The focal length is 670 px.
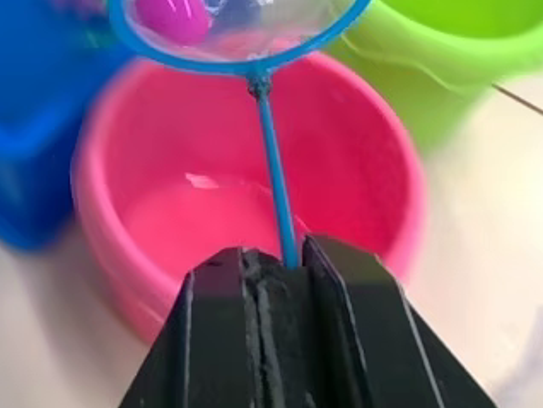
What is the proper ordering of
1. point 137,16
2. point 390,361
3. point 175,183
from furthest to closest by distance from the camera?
point 175,183 > point 137,16 > point 390,361

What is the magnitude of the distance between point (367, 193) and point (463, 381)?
0.18 m

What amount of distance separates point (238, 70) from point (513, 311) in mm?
181

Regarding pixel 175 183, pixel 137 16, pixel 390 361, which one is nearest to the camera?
pixel 390 361

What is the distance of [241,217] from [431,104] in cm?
9.3

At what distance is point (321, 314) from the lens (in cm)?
7.4

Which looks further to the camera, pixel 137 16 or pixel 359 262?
pixel 137 16

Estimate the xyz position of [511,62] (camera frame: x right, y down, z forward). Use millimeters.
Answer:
(94, -56, 265)

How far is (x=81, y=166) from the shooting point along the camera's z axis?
0.21 metres

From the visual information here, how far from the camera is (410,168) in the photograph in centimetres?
22.7

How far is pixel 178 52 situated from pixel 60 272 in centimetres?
12.2

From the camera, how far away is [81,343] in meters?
0.25

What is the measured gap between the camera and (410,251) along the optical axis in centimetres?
21.7

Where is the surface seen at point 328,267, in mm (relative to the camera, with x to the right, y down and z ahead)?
(6, 7, 77)

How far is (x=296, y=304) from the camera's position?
0.08m

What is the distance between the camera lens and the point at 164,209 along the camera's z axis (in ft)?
0.89

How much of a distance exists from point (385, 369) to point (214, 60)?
129mm

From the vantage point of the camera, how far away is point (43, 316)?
252 millimetres

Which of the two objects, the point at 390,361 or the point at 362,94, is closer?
the point at 390,361

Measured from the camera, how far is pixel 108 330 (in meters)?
0.26

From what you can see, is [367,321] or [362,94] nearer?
[367,321]

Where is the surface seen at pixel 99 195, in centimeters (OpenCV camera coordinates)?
(-5.2, -0.3, 20.2)

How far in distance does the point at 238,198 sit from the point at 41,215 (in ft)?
0.27
